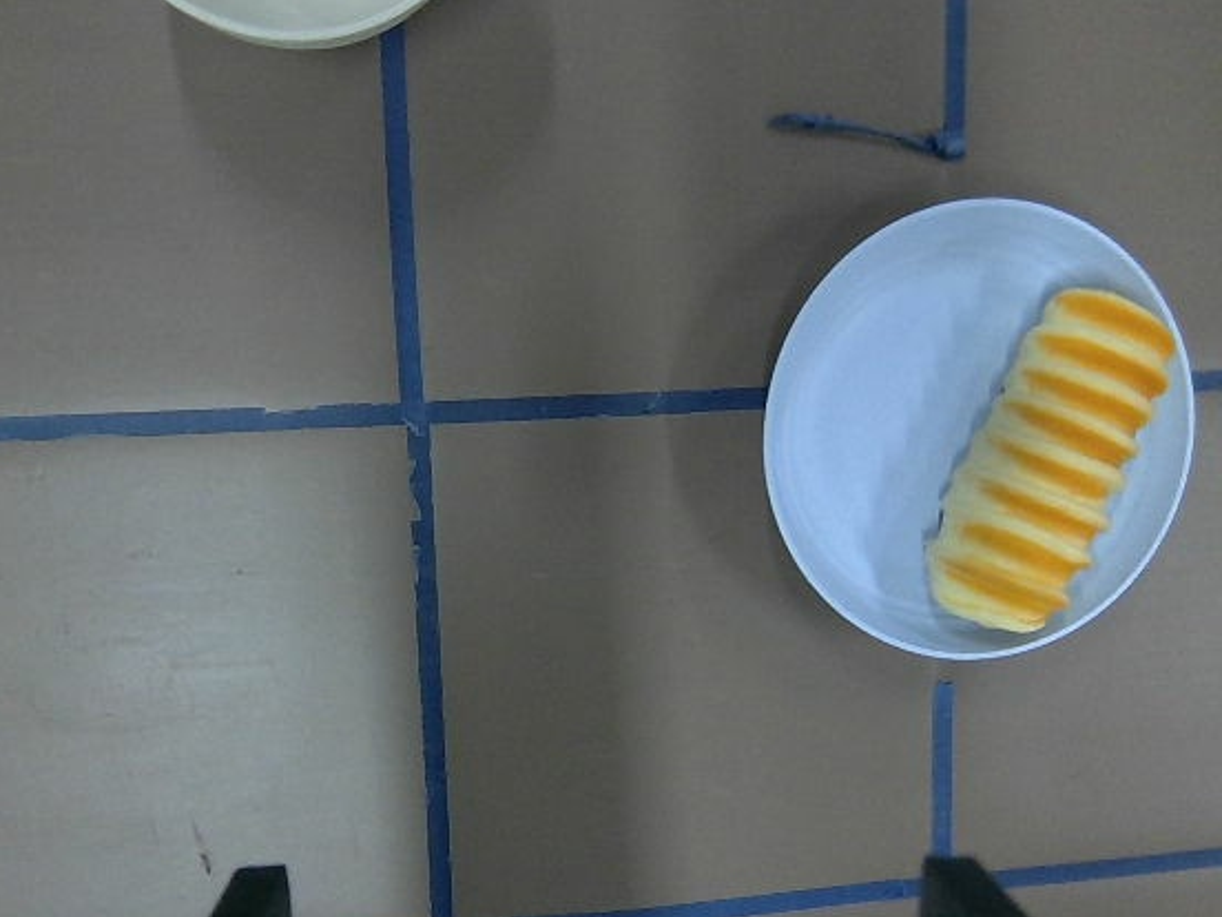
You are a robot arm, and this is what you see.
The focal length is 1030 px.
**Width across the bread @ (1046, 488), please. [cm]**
I'd estimate 6 cm.

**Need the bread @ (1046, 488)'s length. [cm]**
About 15 cm, I think.

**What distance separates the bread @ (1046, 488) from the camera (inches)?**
Its depth is about 17 in.

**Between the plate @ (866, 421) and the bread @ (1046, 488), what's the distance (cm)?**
Around 8 cm.

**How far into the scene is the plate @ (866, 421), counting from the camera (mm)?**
The depth is 466 mm.

